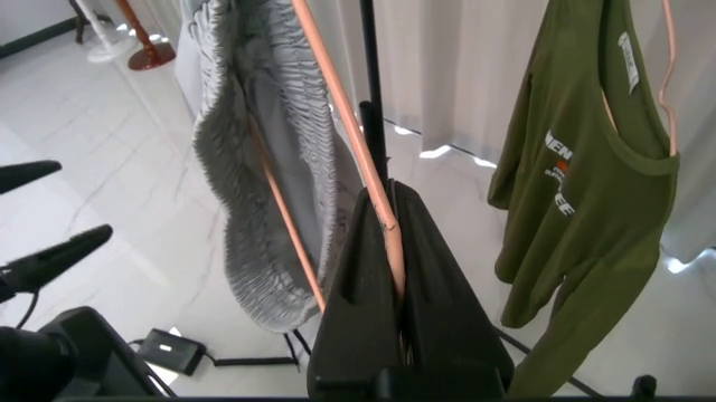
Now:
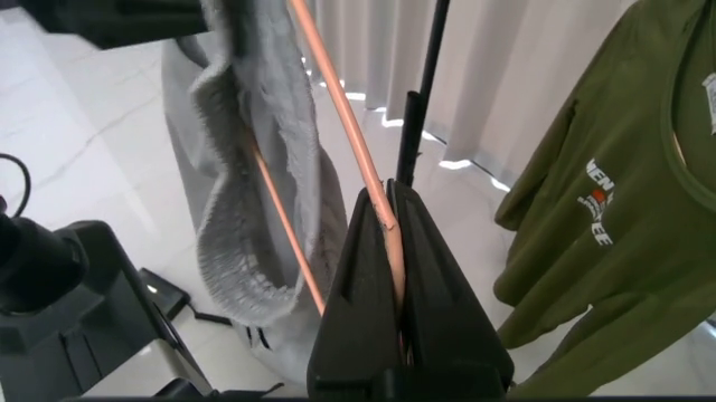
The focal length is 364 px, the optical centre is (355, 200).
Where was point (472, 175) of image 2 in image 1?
[454, 159]
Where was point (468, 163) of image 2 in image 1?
[447, 148]
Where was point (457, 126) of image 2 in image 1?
[427, 116]
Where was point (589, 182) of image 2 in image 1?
[550, 154]
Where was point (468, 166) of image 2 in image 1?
[448, 151]
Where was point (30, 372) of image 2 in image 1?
out of view
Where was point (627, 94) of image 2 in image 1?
[561, 62]
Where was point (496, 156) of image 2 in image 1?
[472, 136]
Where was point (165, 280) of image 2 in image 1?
[177, 336]
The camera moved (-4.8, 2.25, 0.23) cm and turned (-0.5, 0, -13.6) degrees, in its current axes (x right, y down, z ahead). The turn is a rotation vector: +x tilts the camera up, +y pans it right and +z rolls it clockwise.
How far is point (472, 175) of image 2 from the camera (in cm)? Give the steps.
In image 1: (454, 159)
Lens distortion: small
Corrected for the turn = (454, 159) rotated by (0.5, 0, 13.6) degrees = (461, 180)
Shift in x = 461 − 472 = -11 px
Pixels from centre = 461 − 355 = 106 px
Depth = (focal length × move right − pixels from centre × move ahead) / shift = (364 × (-4.8) − 106 × 0.23) / (-11) = (-1747.2 − 24.38) / (-11) = -1771.58 / (-11) = 161.1 cm
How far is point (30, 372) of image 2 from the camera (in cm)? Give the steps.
In image 1: out of view, so can't triangulate
Depth by eye ≈ 37.9 cm
